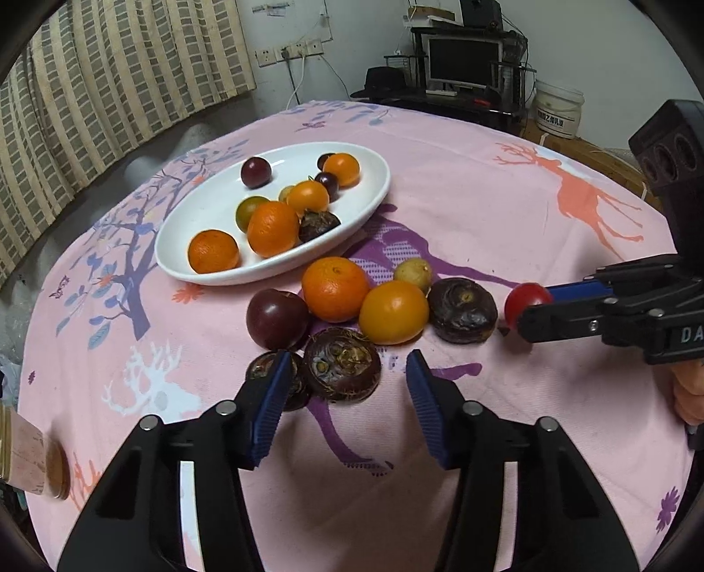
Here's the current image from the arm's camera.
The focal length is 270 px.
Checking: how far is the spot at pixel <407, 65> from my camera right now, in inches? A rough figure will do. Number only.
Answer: 42
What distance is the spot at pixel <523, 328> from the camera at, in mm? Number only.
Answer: 110
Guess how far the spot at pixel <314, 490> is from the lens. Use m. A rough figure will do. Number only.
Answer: 0.11
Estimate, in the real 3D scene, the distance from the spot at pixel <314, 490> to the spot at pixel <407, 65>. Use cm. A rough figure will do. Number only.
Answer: 167
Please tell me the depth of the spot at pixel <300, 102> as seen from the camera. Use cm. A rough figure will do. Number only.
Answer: 102
